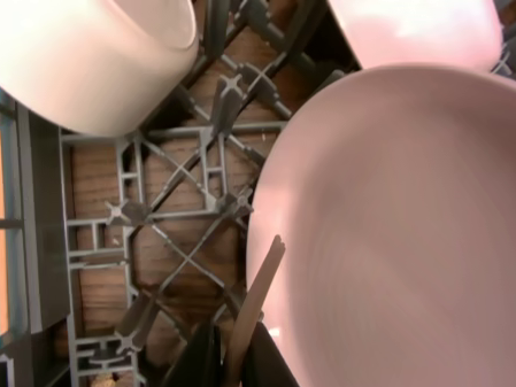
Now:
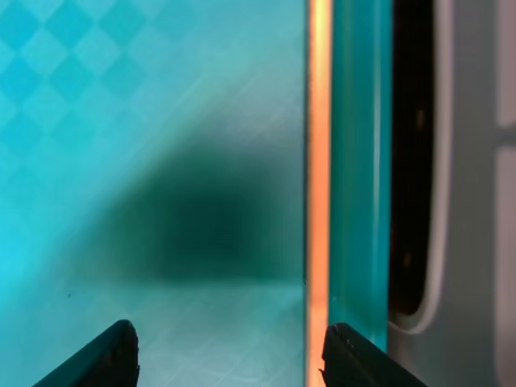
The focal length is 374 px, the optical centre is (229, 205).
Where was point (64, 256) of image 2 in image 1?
out of view
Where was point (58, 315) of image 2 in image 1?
out of view
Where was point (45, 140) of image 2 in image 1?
out of view
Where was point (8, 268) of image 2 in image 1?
out of view
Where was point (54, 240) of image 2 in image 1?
out of view
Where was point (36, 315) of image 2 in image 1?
out of view
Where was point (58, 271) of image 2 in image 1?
out of view
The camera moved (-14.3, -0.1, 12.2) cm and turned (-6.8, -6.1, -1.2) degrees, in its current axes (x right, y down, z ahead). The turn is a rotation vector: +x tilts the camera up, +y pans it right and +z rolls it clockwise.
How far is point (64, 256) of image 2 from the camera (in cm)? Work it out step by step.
Same point in image 1: out of view, so can't triangulate
Depth: about 12.9 cm
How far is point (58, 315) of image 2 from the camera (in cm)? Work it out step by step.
Same point in image 1: out of view, so can't triangulate
Depth: about 13.0 cm
